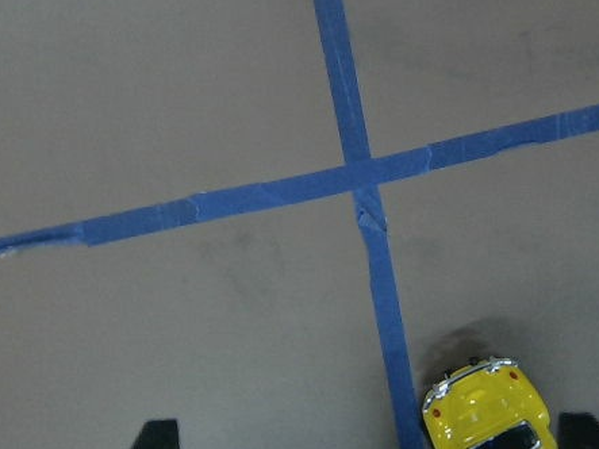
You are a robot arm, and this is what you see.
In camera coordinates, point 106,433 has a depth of 25 centimetres.
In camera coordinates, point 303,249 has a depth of 24 centimetres.
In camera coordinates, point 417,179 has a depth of 24 centimetres.
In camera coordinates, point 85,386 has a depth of 25 centimetres.
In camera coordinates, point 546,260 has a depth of 25 centimetres.
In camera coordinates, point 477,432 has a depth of 23 centimetres.
